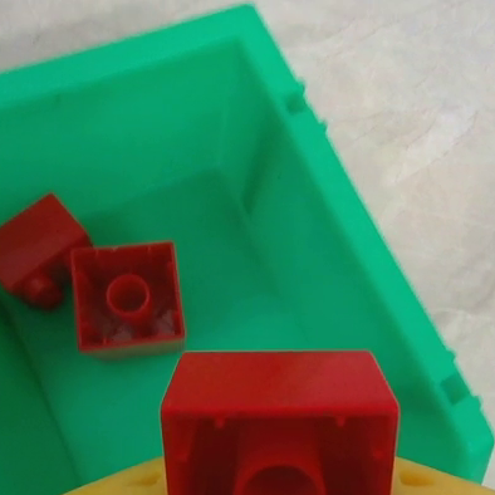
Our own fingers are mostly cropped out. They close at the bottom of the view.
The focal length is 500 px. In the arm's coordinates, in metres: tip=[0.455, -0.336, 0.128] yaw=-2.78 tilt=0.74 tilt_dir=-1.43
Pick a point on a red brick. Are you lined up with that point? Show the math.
Red brick: at (279, 427)
Spot straight below the gripper: (279, 483)
Gap right in the picture ≈ -0.006 m
Gap up in the picture ≈ 0.010 m
Picture right, in the arm's axes = (cos(yaw), sin(yaw)) = (cos(-2.78), sin(-2.78)) = (-0.935, -0.354)
Picture up, in the arm's axes = (-sin(yaw), cos(yaw)) = (0.354, -0.935)
Move = gap right × picture right + gap up × picture up = -0.006 × (-0.935, -0.354) + 0.010 × (0.354, -0.935) = (0.009, -0.007) m
New position = tip + move = (0.455, -0.336) + (0.009, -0.007) = (0.464, -0.343) m
Length of the move = √(0.009² + (-0.007)²) = 0.011 m
Lined up (within 0.02 m)? 0.011 < 0.02, so yes
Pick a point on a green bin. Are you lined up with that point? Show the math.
Green bin: at (320, 184)
Spot straight below the gripper: (279, 483)
Gap right in the picture ≈ 0.017 m
Gap up in the picture ≈ 0.075 m
Picture right, in the arm's axes = (cos(yaw), sin(yaw)) = (cos(-2.78), sin(-2.78)) = (-0.935, -0.354)
Picture up, in the arm's axes = (-sin(yaw), cos(yaw)) = (0.354, -0.935)
Move = gap right × picture right + gap up × picture up = 0.017 × (-0.935, -0.354) + 0.075 × (0.354, -0.935) = (0.011, -0.076) m
New position = tip + move = (0.455, -0.336) + (0.011, -0.076) = (0.466, -0.412) m
Length of the move = √(0.011² + (-0.076)²) = 0.077 m
Lined up (within 0.02 m)? 0.077 ≥ 0.02, so no
